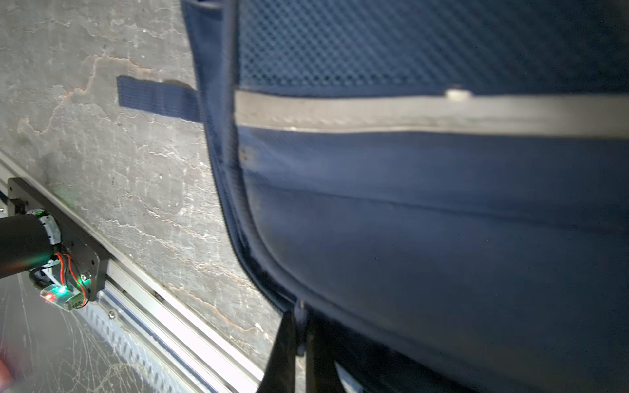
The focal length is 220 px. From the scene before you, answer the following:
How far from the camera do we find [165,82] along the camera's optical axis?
19.1 centimetres

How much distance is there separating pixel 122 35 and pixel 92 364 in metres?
0.397

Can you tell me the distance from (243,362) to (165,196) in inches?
6.53

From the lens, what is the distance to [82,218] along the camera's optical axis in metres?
0.270

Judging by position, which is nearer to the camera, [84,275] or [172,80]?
[172,80]

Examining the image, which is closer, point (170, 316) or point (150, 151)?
point (150, 151)

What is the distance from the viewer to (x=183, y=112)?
0.188 m

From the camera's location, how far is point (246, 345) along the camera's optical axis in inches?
7.98

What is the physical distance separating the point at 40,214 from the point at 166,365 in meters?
0.234

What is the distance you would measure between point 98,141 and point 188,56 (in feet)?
0.485

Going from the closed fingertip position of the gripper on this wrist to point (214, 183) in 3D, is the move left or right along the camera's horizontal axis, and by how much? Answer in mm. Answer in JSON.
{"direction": "left", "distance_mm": 67}

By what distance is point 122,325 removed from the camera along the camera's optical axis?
268mm

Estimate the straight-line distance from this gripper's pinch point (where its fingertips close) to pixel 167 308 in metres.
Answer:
0.210

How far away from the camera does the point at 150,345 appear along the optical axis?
10.01 inches

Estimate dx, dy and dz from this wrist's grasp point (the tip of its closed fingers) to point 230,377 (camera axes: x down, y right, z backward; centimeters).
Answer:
(11.6, -6.8, -12.2)

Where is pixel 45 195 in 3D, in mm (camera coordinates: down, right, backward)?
(-1, -337, -290)

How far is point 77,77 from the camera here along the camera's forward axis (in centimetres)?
23.2

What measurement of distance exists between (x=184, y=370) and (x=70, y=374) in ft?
0.873

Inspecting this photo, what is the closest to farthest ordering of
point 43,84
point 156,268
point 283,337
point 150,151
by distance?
point 283,337
point 150,151
point 156,268
point 43,84

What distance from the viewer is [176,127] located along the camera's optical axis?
194 mm

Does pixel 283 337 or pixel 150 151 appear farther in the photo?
pixel 150 151

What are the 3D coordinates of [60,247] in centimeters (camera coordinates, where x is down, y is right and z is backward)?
(5.9, -30.1, -27.4)

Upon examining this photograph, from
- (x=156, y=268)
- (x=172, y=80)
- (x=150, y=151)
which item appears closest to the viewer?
(x=172, y=80)

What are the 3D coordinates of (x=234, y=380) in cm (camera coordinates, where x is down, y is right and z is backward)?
(16.8, -6.5, -21.4)

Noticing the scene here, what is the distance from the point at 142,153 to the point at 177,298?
0.464 feet

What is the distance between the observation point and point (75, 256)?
267 mm

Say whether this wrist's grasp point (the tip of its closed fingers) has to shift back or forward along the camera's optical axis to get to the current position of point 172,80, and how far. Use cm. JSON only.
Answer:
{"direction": "forward", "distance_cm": 9.4}
